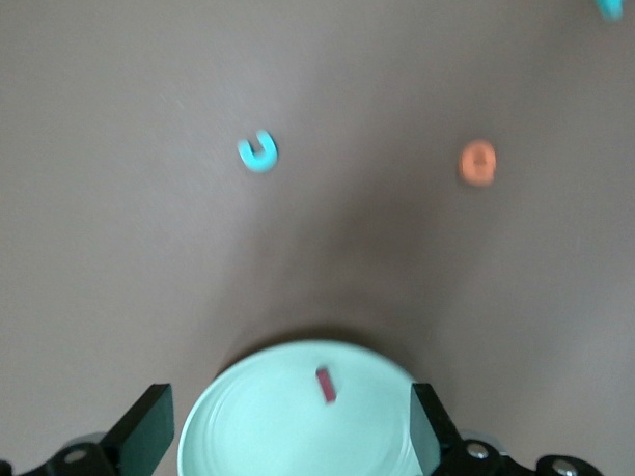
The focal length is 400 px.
Point to the green plate. Answer: column 294, row 431
What's the as-the-crow-flies distance from point column 235, row 267 to point column 174, row 15? Report lengths in cm. Answer: 17.1 cm
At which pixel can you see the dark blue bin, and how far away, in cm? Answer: I'd need a view that shows the dark blue bin, and this one doesn't.
How far are point column 462, row 31 and point column 304, row 318 from each other? Report lengths in cm. Answer: 23.0 cm
